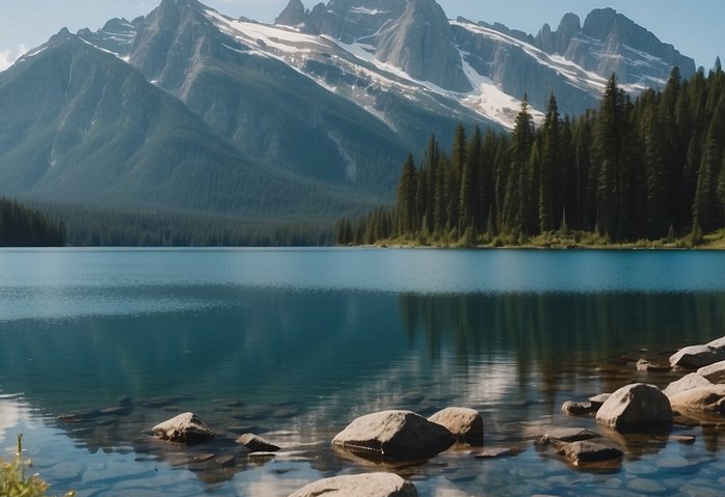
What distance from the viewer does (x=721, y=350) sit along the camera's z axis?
1190 inches

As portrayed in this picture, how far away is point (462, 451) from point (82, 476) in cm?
912

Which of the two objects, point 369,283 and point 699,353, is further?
point 369,283

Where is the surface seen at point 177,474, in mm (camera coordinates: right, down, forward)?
(-4176, 5115, 14962)

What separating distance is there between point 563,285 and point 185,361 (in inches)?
1715

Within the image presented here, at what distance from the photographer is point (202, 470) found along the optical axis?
15320mm

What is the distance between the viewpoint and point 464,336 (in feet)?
125

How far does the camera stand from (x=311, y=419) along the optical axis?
2093 cm

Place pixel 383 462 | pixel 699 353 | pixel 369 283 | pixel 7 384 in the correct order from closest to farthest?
pixel 383 462 < pixel 7 384 < pixel 699 353 < pixel 369 283

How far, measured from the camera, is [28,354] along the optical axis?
31506 mm

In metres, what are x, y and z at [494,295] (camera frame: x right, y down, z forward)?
(10.68, 3.99, 58.53)

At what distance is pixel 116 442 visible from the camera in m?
17.7

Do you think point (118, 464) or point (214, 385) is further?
point (214, 385)

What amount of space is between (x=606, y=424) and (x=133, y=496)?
12935 millimetres

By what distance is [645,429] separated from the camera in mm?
19352

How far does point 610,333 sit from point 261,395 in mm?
22576

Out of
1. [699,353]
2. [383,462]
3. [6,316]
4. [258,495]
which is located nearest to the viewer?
[258,495]

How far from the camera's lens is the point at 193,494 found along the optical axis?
1371 centimetres

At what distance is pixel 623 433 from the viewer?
19.1 meters

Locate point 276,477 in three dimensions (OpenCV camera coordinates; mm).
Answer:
(-1925, 5146, 15090)

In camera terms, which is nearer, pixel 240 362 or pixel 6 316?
pixel 240 362

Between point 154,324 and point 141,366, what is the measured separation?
13.6 meters

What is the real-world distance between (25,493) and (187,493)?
27.0 feet
